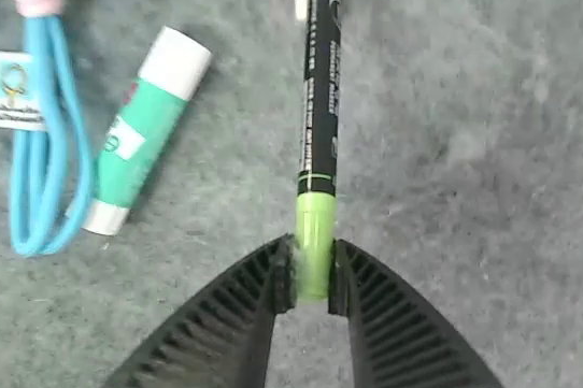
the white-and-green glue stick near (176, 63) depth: 188 mm.
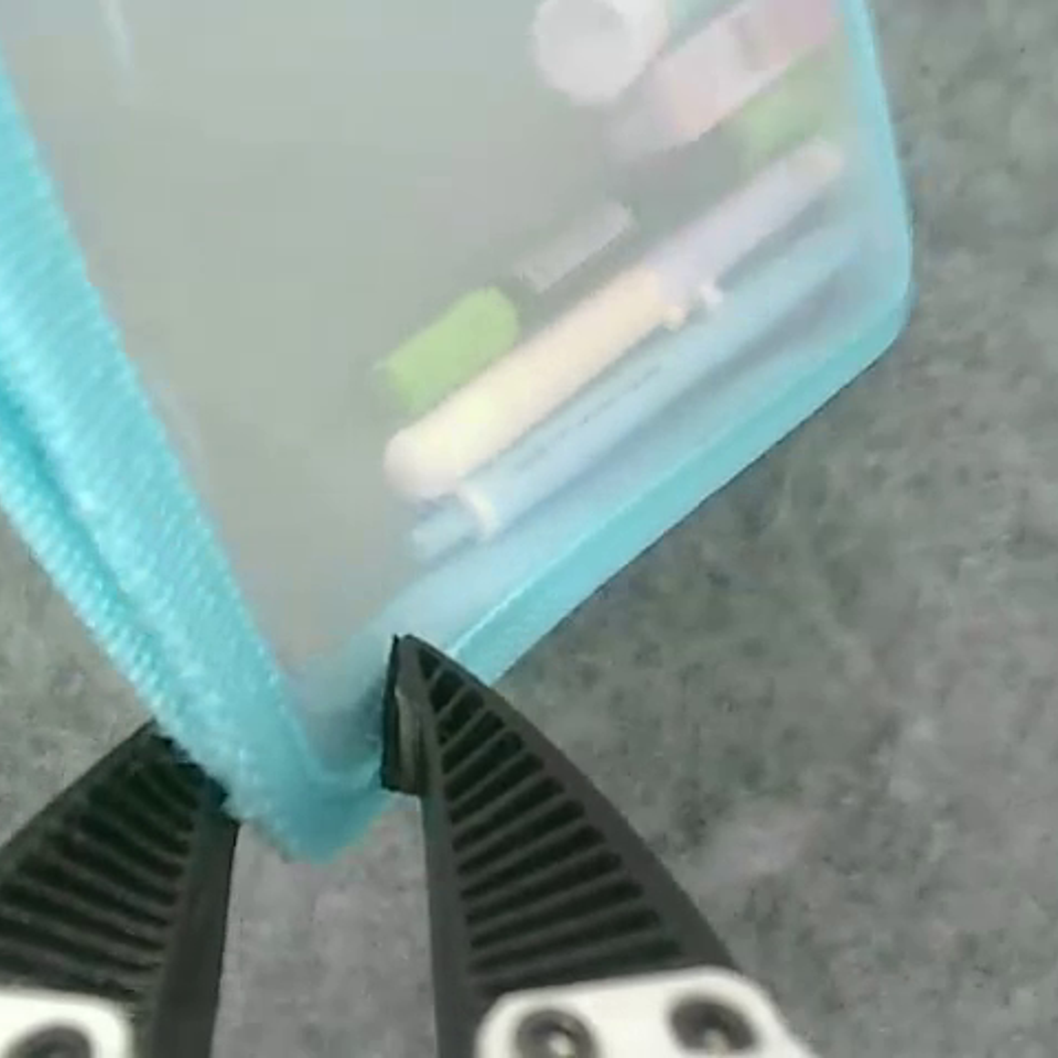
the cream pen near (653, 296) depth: 185 mm.
